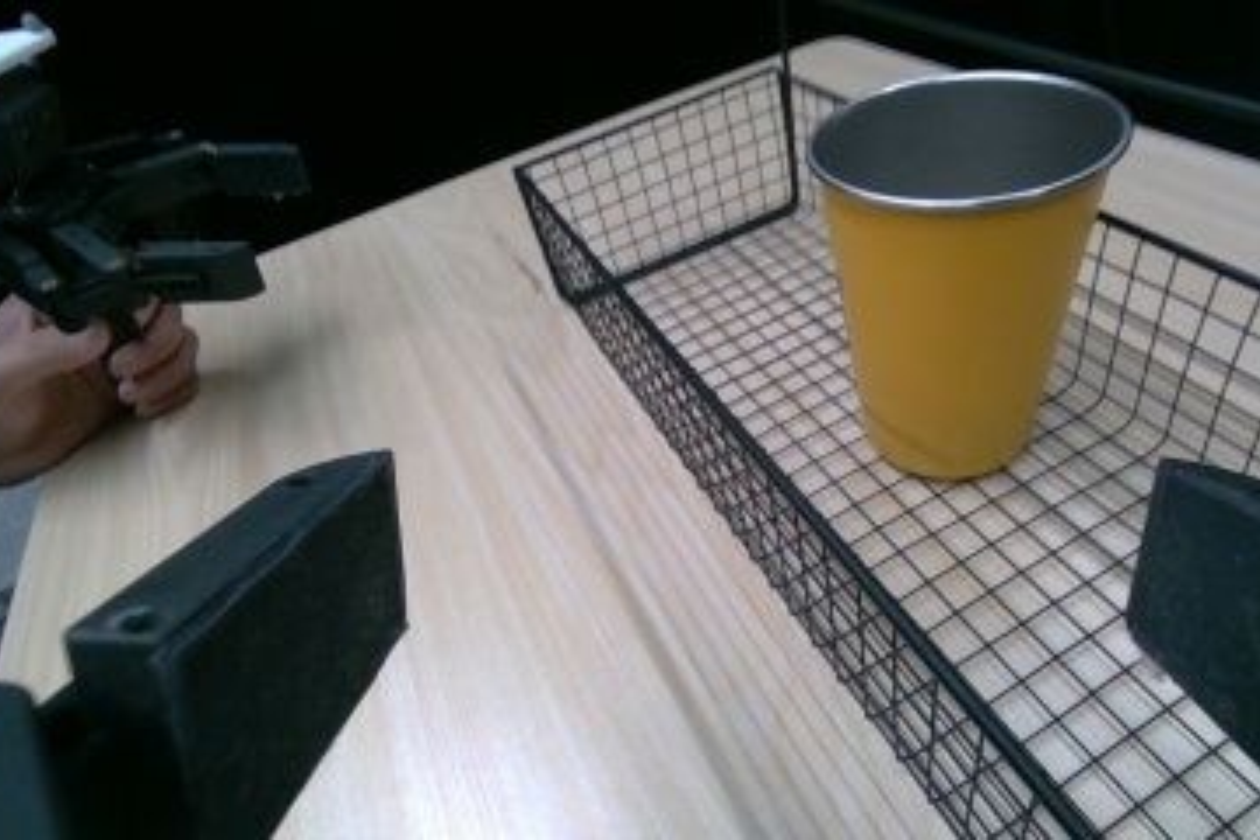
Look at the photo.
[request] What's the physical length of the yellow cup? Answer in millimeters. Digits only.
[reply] 123
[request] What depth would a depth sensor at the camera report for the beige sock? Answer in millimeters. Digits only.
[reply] beige sock not visible
